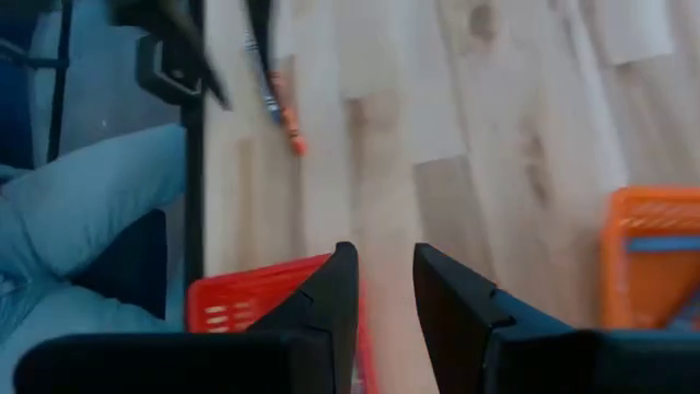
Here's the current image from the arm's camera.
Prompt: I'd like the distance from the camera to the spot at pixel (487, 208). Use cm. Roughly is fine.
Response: The spot at pixel (487, 208) is at a depth of 24 cm.

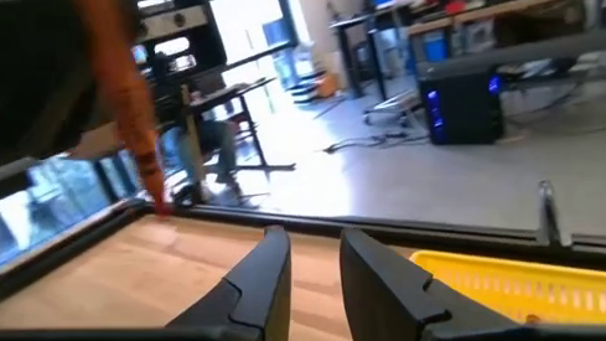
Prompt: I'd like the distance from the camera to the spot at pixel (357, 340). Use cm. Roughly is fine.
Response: The spot at pixel (357, 340) is at a depth of 9 cm.

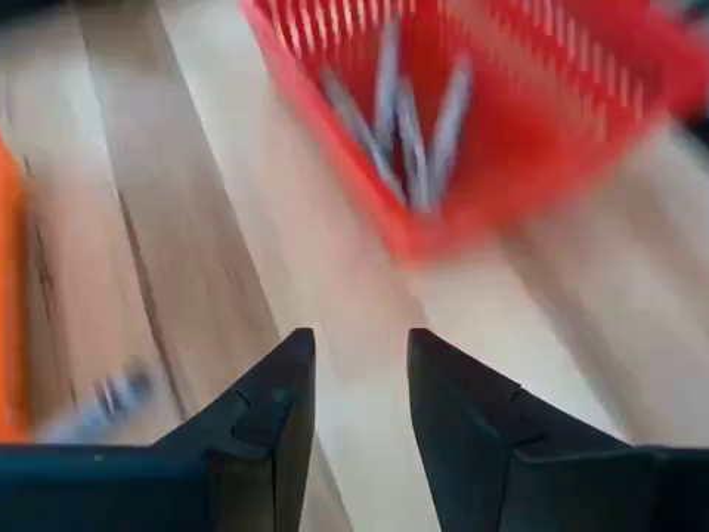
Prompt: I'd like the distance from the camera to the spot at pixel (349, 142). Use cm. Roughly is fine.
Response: The spot at pixel (349, 142) is at a depth of 15 cm.

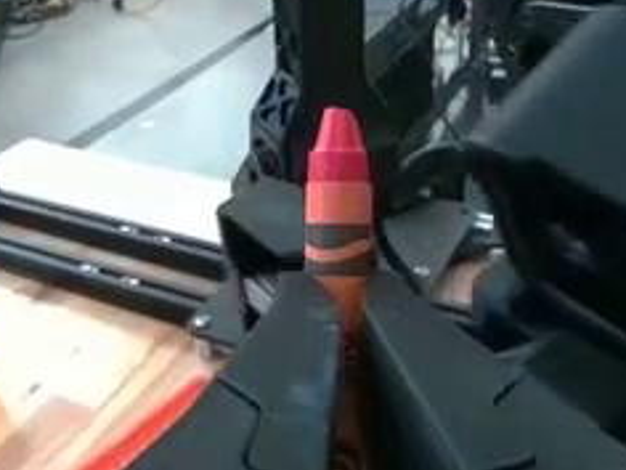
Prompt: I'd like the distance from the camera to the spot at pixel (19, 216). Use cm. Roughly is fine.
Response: The spot at pixel (19, 216) is at a depth of 69 cm.

